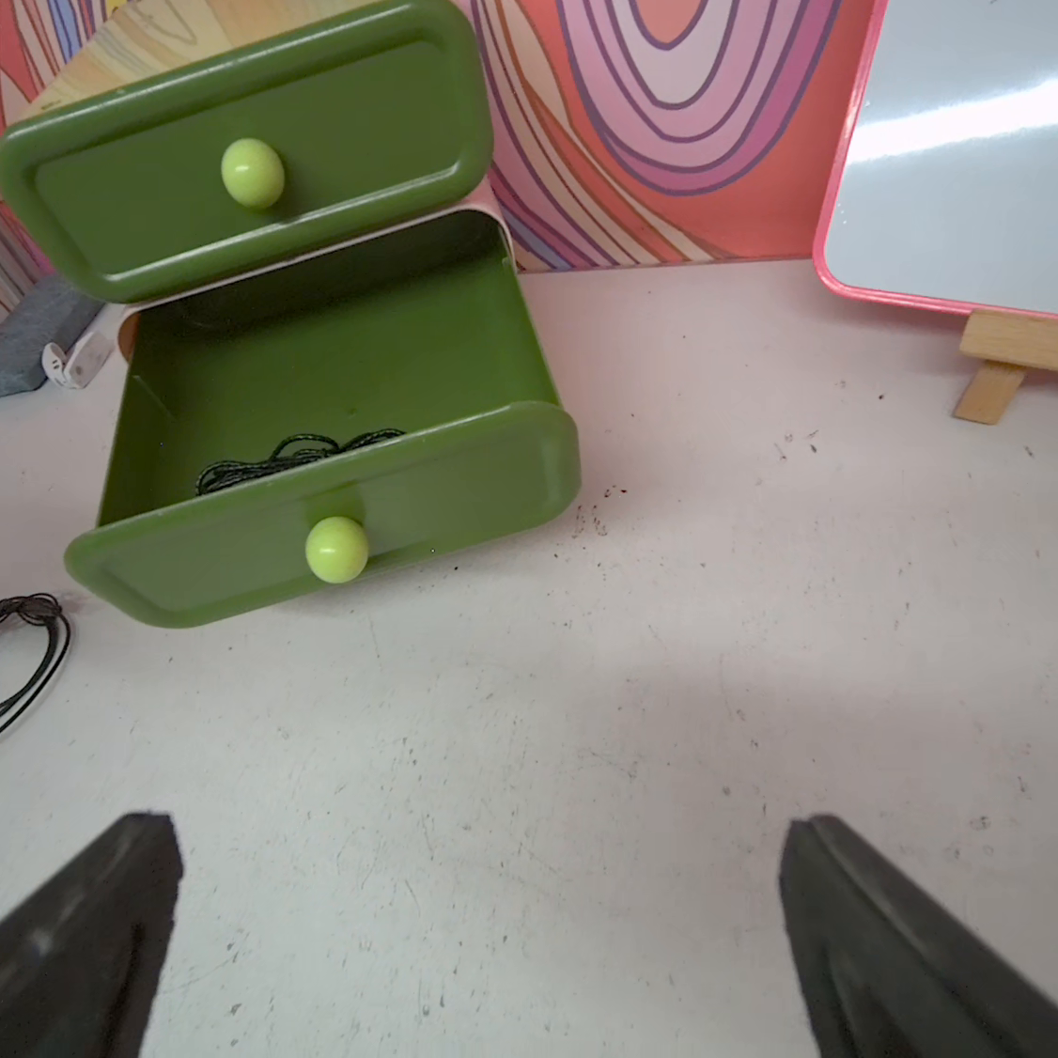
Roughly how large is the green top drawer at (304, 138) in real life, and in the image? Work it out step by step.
Actual size ≈ 20.1 cm
Edges: (29, 230), (482, 80)
Size in the image = √((482 − 29)² + (230 − 80)²) = 477 px
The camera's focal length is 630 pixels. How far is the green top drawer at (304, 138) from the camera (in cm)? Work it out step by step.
Depth = focal length × actual size ÷ size in the image = 630 × 20.1 ÷ 477 = 26.5 cm
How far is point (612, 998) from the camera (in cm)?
21.8
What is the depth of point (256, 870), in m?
0.272
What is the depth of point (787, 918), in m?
0.097
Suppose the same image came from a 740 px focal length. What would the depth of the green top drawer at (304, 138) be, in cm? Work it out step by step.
Depth = focal length × actual size ÷ size in the image = 740 × 20.1 ÷ 477 = 31.2 cm
